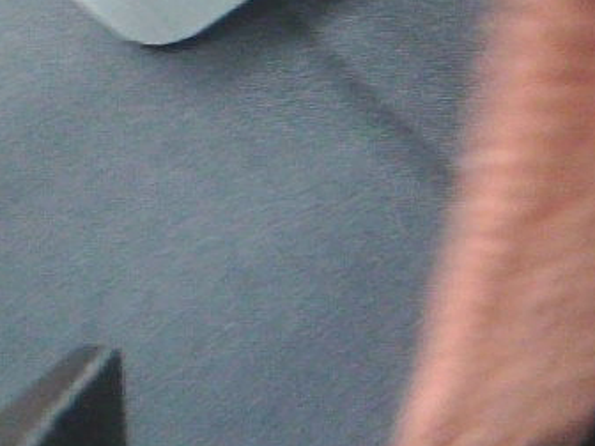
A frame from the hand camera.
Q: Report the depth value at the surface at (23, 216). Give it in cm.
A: 46.6 centimetres from the camera.
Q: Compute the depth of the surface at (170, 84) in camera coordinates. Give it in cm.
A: 47.0 centimetres from the camera.
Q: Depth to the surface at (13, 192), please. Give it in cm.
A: The depth is 47.5 centimetres.
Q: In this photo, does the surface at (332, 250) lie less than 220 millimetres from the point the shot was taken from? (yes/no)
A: No
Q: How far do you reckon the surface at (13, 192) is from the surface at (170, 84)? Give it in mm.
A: Around 100 millimetres.
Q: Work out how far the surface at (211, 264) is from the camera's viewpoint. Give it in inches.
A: 16.6 inches.
